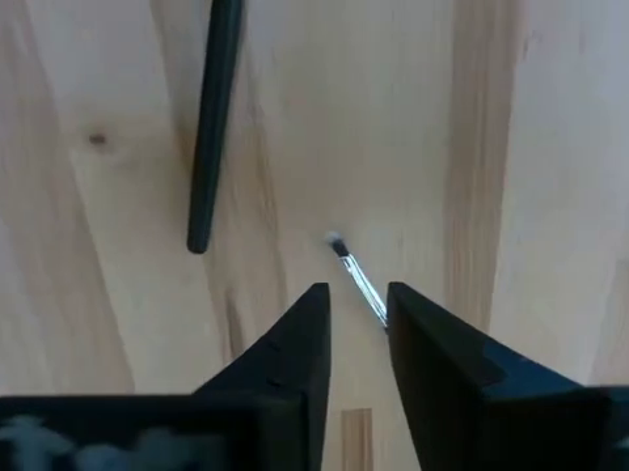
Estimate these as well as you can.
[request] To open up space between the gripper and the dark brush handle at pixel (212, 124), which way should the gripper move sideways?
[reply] Right.
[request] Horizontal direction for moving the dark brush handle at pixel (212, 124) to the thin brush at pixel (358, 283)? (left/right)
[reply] Right.
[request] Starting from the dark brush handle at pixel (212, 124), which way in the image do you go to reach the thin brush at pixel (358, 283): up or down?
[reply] Down.
